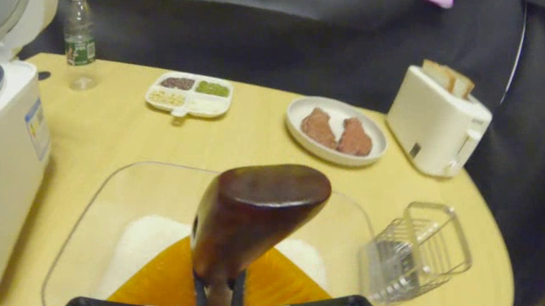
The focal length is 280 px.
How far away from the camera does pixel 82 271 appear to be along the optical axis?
0.18m

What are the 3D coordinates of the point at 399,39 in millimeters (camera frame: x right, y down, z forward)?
(398, -360, 680)

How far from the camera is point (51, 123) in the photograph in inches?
12.85

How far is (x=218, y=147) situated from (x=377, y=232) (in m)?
0.27

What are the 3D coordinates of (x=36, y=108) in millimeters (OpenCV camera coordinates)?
(-228, -45, 189)

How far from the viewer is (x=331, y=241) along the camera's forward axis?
11.82 inches

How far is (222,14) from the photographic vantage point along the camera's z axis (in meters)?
0.60

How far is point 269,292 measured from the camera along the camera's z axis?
93mm

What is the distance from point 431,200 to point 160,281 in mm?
453

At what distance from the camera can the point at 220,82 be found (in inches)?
21.92

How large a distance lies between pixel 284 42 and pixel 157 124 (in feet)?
1.45

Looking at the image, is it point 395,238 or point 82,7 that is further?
point 82,7

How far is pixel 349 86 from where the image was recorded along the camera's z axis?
76.4cm

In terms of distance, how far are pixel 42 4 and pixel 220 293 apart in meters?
0.30

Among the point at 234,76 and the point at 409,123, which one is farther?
the point at 234,76

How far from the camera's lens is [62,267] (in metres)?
0.17

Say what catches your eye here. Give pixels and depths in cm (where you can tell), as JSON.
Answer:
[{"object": "dark brown wooden spoon", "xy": [253, 219], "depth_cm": 6.8}, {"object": "wire chopstick holder", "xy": [417, 253]}]

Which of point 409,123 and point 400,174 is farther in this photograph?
point 409,123
